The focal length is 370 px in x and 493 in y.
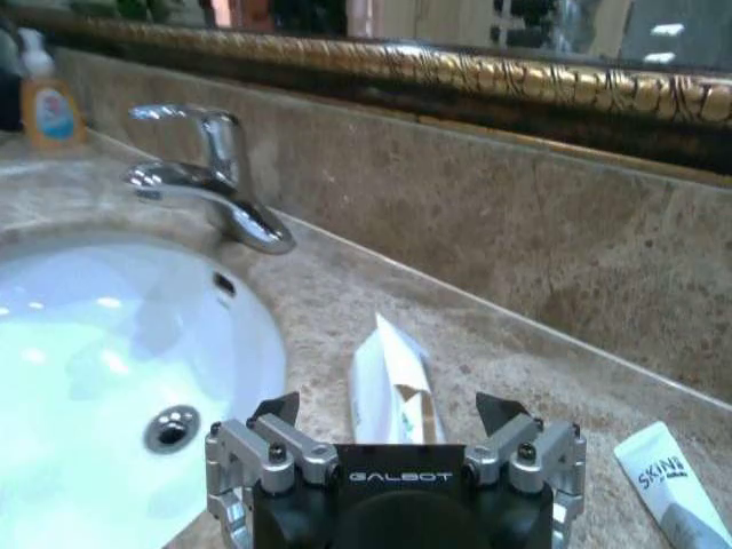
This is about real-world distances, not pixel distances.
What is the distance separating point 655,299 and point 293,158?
0.41m

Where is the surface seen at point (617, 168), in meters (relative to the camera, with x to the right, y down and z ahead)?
(0.197, -0.068, 0.296)

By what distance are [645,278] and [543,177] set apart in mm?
101

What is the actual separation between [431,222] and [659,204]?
0.20 meters

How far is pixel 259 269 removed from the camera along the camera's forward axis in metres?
0.42

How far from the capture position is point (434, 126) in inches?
14.82

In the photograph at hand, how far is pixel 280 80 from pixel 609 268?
408mm

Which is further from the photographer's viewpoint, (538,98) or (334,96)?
(334,96)

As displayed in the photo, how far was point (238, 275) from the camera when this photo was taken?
1.429 ft

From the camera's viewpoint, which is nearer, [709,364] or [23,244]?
[709,364]

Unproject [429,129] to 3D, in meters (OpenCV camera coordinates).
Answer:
(0.060, -0.117, 0.378)

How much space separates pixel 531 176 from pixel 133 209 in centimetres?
52.9

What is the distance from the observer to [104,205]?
546 mm

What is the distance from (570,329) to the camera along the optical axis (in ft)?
1.13

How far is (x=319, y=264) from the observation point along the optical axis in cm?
43.4

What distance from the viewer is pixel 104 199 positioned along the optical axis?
1.838 feet

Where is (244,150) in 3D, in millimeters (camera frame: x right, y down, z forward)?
(-149, -117, 437)

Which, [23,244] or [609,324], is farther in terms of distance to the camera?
[23,244]

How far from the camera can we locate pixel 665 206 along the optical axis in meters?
0.28

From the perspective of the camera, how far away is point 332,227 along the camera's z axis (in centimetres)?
48.4

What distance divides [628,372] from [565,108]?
0.18 metres
